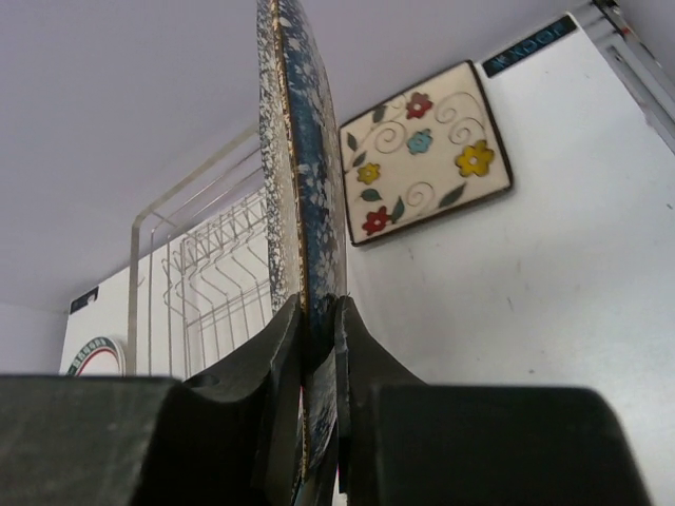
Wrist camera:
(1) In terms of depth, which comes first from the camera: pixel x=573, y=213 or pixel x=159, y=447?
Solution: pixel x=159, y=447
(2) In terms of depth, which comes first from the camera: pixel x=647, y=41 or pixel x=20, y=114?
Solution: pixel x=647, y=41
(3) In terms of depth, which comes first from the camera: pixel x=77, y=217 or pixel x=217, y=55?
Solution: pixel x=217, y=55
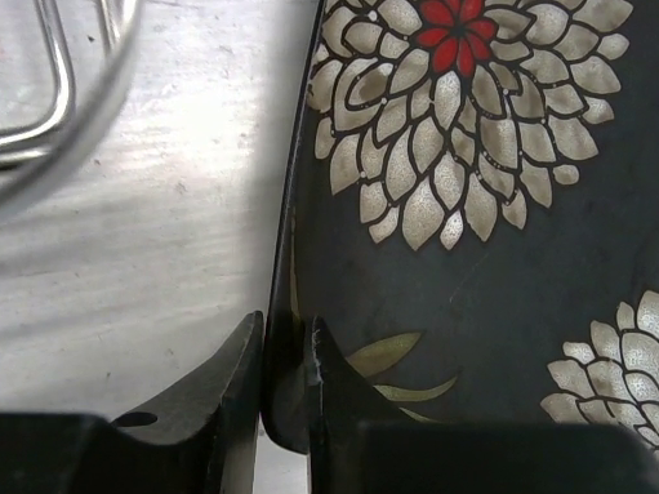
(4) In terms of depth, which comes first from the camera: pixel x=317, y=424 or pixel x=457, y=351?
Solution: pixel x=317, y=424
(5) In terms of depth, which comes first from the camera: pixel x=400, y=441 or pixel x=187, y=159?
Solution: pixel x=400, y=441
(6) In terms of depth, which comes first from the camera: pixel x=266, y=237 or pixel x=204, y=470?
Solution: pixel x=204, y=470
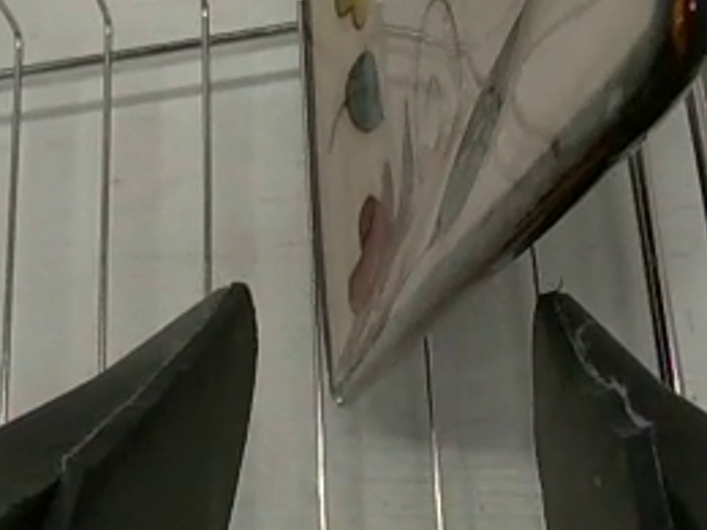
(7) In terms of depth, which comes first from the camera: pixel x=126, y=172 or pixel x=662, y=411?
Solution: pixel x=662, y=411
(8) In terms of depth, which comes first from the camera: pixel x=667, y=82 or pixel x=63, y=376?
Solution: pixel x=667, y=82
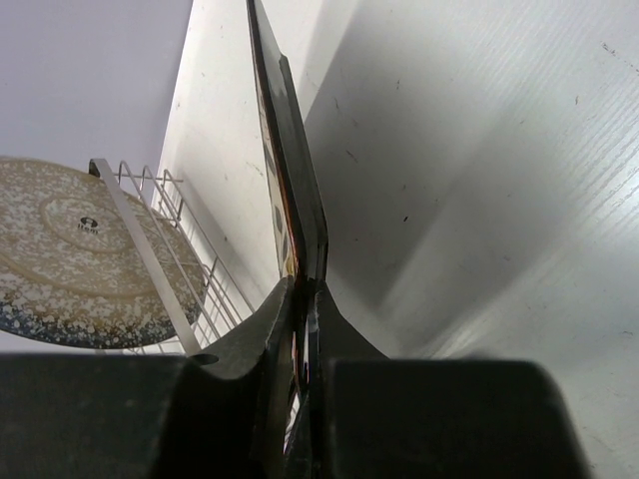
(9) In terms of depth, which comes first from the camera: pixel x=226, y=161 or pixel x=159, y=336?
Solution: pixel x=159, y=336
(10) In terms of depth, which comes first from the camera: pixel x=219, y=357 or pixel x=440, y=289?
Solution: pixel x=219, y=357
